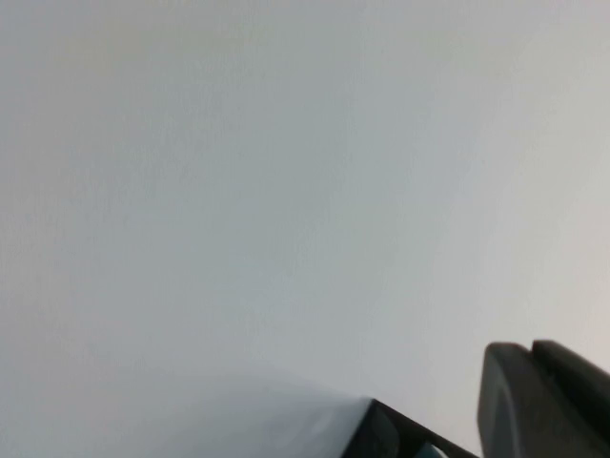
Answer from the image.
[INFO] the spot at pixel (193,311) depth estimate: 23.1 in.
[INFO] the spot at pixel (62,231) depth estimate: 21.7 in.
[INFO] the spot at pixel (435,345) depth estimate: 25.3 in.
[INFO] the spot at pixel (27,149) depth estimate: 21.1 in.
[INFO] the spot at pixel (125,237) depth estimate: 22.2 in.
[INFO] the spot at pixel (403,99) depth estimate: 23.3 in.
